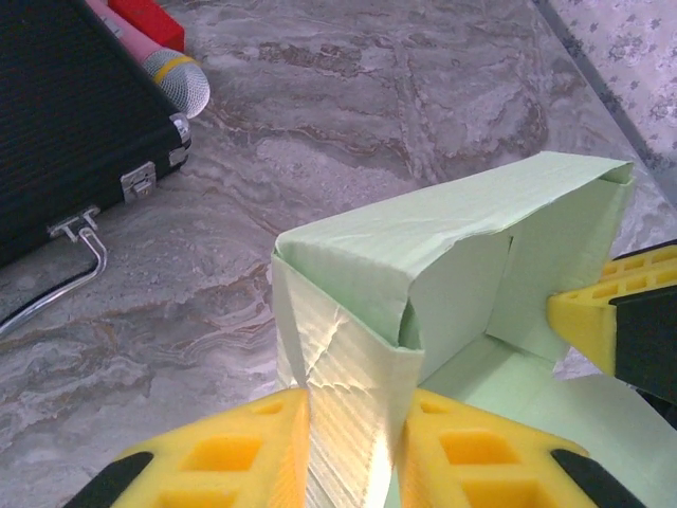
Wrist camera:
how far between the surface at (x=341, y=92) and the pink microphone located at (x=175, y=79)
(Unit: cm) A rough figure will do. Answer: About 18 cm, straight-line.
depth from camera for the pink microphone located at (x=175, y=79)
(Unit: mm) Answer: That's 328 mm.
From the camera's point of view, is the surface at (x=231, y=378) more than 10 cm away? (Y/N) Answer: Y.
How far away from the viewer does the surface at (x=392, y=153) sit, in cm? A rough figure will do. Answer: 45 cm.
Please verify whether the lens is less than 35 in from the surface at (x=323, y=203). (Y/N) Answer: Y.
